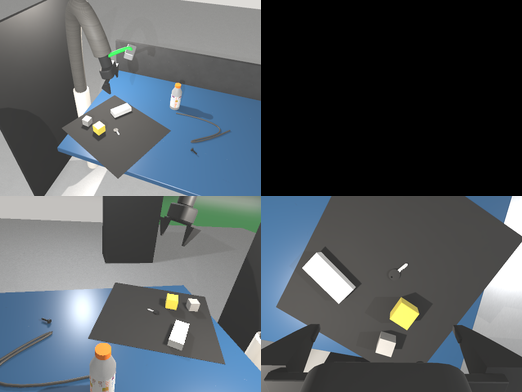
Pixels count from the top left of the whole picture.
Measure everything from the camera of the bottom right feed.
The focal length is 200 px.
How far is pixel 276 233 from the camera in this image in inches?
15.99

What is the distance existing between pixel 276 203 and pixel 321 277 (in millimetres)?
170

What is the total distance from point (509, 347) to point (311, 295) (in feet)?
4.011

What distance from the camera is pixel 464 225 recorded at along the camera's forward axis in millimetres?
395

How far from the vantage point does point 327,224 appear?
1.310 feet

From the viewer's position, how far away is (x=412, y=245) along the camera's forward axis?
406 millimetres

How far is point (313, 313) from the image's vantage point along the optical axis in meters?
0.447

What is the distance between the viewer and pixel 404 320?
40.1cm

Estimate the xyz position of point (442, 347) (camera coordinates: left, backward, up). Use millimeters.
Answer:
(-114, -461, -121)

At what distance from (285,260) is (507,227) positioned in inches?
17.61

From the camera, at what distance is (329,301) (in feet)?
1.441

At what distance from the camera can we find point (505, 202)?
0.385m

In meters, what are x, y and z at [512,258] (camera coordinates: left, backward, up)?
(-0.638, -1.101, 0.187)

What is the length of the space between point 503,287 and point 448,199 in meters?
0.923

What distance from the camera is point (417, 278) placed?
0.422 meters

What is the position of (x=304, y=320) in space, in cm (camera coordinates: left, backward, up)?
(19.6, -45.1, -5.9)
